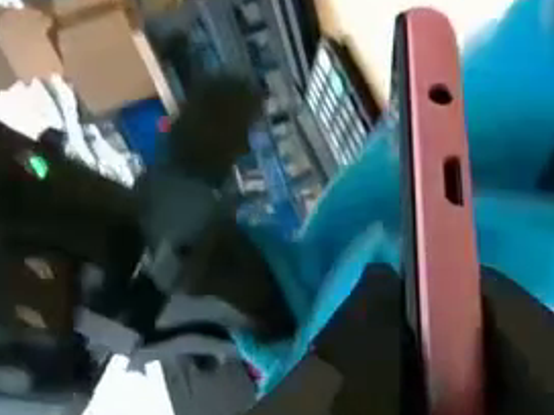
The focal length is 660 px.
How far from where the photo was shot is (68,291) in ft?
0.81

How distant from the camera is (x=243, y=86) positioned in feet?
0.84

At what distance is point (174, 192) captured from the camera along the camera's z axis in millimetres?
254

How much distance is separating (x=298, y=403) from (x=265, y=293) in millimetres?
239

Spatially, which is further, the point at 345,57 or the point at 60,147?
the point at 345,57

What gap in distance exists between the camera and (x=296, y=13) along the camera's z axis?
0.64m

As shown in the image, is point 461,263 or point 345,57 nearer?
point 461,263

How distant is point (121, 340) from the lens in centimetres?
30.5

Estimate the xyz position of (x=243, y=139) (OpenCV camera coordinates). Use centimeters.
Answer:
(-1.1, -2.5, 24.6)

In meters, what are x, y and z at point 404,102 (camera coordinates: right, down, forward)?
(0.019, -0.016, 0.095)

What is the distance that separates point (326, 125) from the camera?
0.66 m

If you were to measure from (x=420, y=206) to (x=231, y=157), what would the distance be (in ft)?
0.53

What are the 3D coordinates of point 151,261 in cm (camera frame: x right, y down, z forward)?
(-5.1, 2.2, 28.6)

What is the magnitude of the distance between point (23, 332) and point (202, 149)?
8.6 cm

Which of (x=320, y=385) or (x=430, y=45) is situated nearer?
(x=320, y=385)

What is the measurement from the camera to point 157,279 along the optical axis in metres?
0.29

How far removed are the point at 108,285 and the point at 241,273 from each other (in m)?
0.05

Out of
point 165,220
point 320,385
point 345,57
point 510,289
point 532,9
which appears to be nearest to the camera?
point 320,385

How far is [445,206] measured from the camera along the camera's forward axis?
86mm

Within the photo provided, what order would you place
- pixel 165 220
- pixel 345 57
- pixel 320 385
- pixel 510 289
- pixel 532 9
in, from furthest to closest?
pixel 345 57 → pixel 165 220 → pixel 532 9 → pixel 510 289 → pixel 320 385

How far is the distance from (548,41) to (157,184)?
0.15m

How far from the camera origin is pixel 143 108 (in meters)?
3.39
